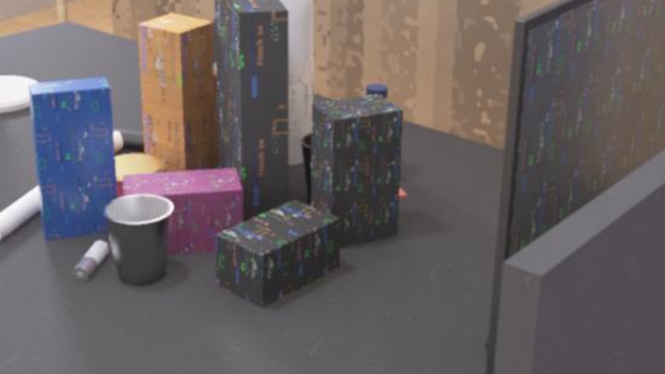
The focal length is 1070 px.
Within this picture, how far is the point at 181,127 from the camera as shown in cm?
143.3

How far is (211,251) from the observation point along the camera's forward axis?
4.204 ft

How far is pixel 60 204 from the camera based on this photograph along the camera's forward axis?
1.290 meters

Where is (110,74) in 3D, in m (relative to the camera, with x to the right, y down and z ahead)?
(-0.382, -0.194, 1.875)

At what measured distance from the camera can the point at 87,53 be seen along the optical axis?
197.9 cm

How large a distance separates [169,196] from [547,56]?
559 millimetres

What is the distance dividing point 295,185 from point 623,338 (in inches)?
35.30

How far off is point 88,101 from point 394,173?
1.195 ft

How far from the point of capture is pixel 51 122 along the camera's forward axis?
4.091 ft

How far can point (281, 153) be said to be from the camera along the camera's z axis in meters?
1.316

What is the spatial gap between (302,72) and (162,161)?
22.5cm

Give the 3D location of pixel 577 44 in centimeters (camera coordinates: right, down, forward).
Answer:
(20.1, -11.7, 86.9)

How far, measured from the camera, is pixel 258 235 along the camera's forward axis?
3.866ft

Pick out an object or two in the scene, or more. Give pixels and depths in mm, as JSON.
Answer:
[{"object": "battery", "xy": [90, 261], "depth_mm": 1224}, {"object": "box", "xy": [178, 92], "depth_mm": 1414}, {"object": "cup", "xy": [140, 239], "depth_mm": 1173}]

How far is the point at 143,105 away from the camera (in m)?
1.456
